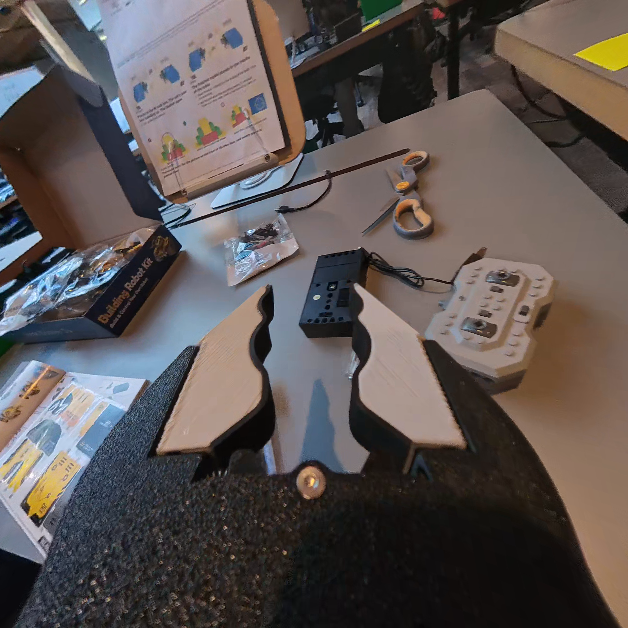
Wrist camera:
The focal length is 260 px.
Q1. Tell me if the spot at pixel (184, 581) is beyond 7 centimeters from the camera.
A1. No.

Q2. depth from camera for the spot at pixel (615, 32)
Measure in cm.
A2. 27.5 centimeters.

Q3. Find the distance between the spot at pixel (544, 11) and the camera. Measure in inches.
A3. 15.6 inches.

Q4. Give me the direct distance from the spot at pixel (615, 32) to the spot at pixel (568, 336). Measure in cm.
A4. 34.5 centimeters.

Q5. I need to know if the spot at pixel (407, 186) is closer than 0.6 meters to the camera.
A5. Yes.

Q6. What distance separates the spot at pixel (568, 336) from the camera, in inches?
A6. 7.6 inches.

